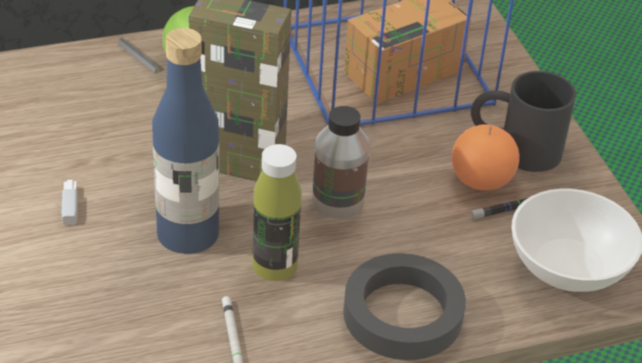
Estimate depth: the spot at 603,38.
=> Around 3.02 m.
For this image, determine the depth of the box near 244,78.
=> Close to 1.28 m.
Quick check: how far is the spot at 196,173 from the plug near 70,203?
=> That's roughly 0.16 m.
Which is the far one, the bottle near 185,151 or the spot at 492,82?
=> Probably the spot at 492,82.
